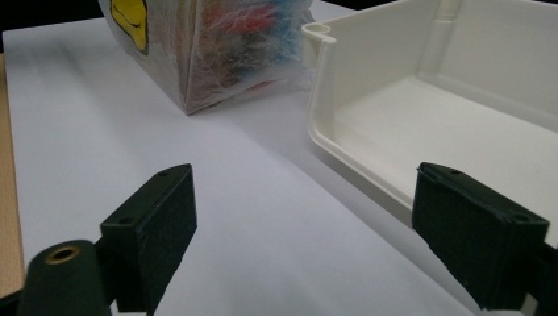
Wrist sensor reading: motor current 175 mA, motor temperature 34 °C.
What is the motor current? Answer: The motor current is 175 mA.
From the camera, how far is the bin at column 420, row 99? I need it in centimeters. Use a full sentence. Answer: Along the camera's viewing axis, the bin at column 420, row 99 is 27.8 cm out.
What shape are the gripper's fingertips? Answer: They are blocky and roughly rectangular.
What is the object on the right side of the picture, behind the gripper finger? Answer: A white plastic bin
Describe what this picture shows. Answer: Two black gripper fingers reach over a white surface, with a white plastic bin on the right and a clear plastic package with colourful contents at the top.
